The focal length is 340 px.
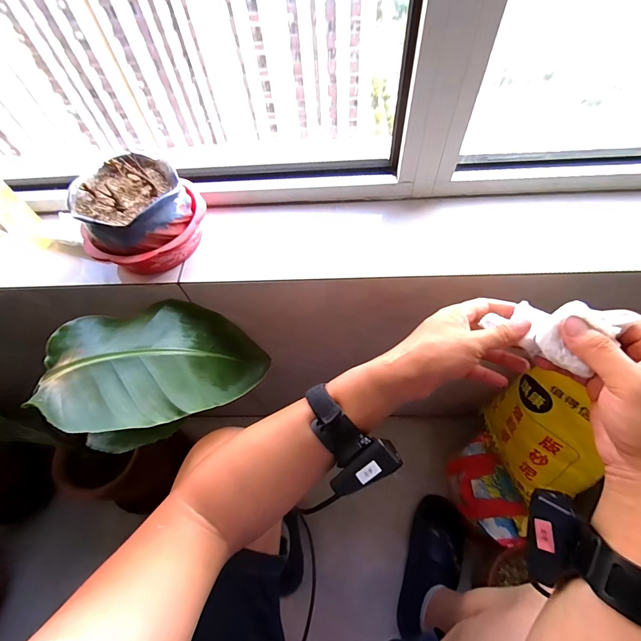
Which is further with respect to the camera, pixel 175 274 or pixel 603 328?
pixel 175 274

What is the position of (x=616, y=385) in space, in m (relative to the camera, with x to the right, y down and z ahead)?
(0.219, 0.048, 0.249)

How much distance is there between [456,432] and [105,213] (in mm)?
909

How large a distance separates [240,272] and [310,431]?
25.7 centimetres

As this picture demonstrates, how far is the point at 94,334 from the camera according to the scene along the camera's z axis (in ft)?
1.364

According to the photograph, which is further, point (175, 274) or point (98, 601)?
point (175, 274)

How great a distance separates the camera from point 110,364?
39.0 cm

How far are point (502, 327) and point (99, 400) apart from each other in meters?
0.427

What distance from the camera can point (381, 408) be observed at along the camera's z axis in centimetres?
33.7

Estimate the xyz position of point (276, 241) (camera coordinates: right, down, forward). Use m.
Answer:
(-0.065, -0.116, 0.493)

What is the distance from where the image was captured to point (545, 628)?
27.1 centimetres

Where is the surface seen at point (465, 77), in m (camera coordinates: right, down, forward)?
(0.154, -0.259, 0.358)

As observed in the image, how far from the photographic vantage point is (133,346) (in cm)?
40.9

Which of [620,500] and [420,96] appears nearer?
[620,500]

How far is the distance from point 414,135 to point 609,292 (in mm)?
368

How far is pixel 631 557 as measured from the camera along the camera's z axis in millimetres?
242

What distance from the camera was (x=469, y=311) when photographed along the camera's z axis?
1.184 feet

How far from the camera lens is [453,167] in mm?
450

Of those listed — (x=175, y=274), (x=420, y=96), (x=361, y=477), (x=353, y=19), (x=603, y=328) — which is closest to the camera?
(x=603, y=328)

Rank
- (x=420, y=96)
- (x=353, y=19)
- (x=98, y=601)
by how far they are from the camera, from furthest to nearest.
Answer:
(x=353, y=19), (x=420, y=96), (x=98, y=601)

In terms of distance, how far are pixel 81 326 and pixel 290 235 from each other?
297 millimetres

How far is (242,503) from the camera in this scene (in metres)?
0.318

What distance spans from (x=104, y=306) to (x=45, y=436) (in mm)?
261
